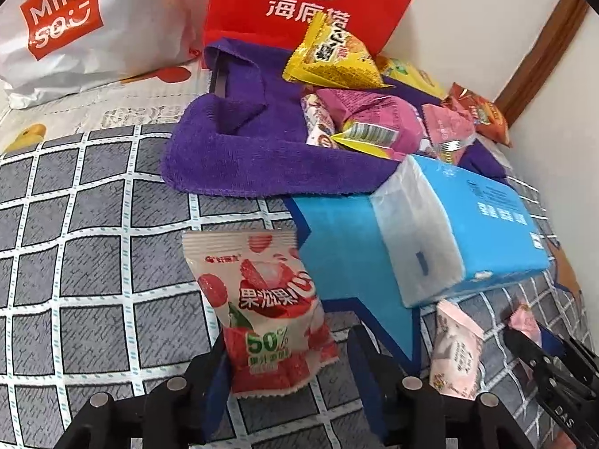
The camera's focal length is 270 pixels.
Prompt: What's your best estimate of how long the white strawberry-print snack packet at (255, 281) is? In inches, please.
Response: about 2.9 inches

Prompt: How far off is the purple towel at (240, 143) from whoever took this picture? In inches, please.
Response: about 5.4 inches

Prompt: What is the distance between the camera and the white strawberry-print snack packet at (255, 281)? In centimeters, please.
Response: about 11.0 centimeters

